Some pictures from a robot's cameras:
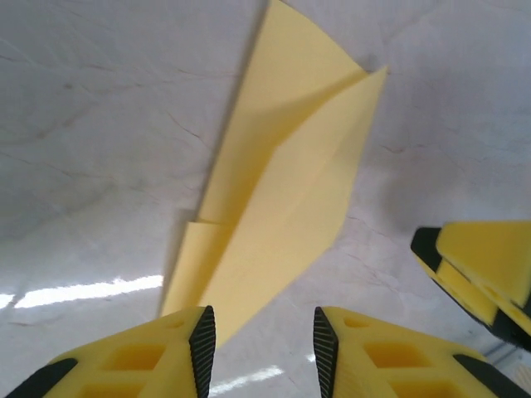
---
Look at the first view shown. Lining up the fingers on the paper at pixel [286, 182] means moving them 1.3 centimeters right and 0.5 centimeters up.
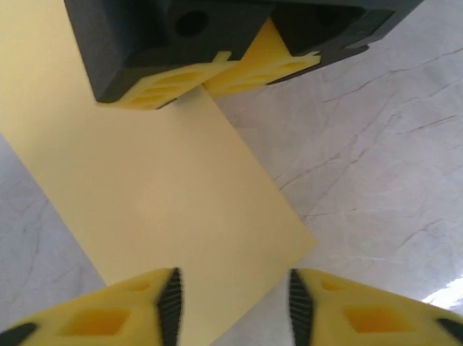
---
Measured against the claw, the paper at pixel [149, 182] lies left.
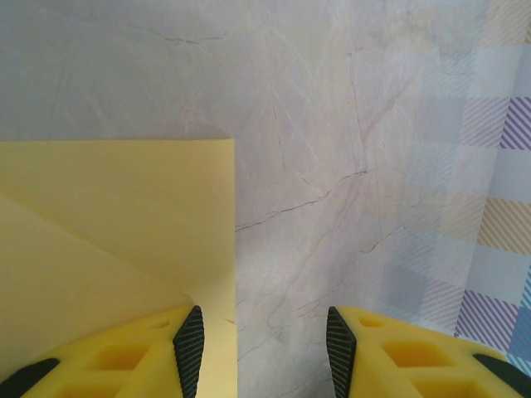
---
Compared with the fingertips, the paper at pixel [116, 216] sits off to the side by 3.3 centimeters left.
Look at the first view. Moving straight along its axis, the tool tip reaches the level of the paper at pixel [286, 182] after 9.0 centimeters.
